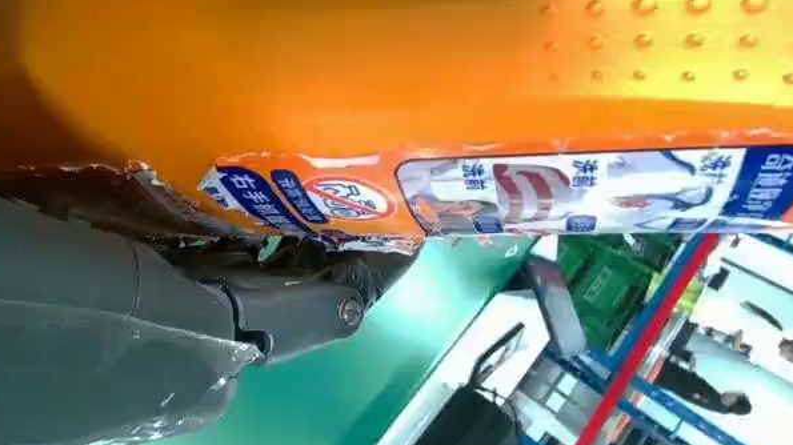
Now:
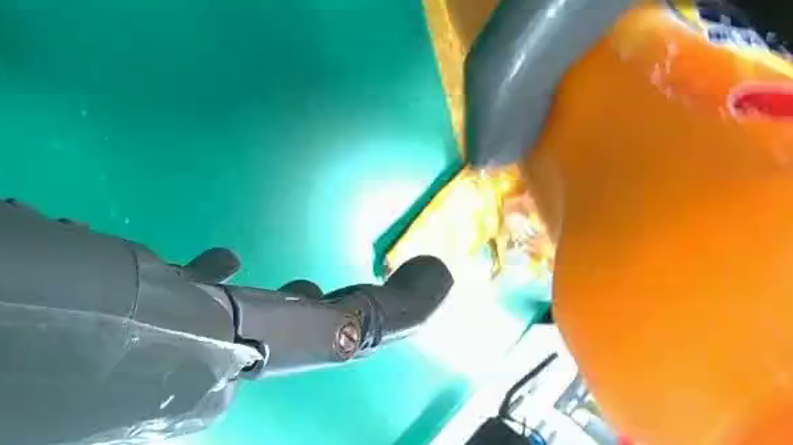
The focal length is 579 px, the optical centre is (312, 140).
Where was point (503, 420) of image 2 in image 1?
[473, 389]
